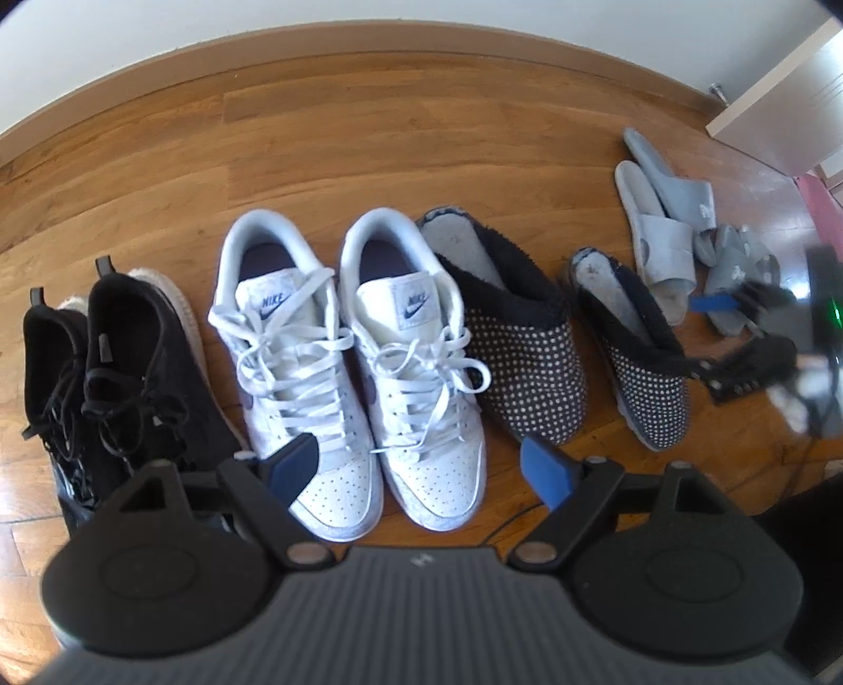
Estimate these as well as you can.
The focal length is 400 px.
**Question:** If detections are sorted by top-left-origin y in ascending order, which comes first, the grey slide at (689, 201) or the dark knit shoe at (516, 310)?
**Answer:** the grey slide

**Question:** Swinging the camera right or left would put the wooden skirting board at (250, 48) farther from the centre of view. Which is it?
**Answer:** right

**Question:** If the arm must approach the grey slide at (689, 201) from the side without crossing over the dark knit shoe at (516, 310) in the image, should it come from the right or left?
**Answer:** right

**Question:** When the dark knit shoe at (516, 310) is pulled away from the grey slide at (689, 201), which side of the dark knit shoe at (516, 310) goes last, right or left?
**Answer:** right

